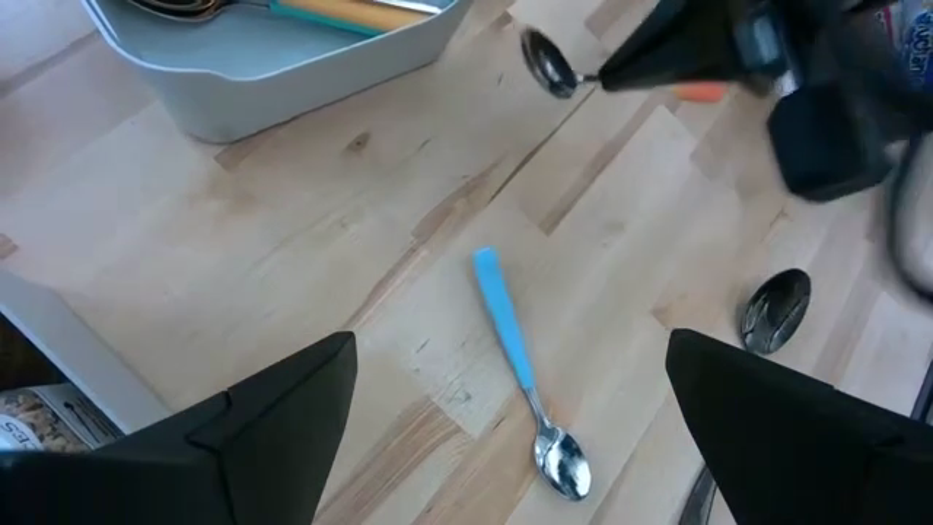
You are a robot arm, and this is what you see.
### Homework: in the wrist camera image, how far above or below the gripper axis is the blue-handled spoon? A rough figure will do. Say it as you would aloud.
six inches down

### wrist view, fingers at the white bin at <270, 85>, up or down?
up

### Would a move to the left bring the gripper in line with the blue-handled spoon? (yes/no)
no

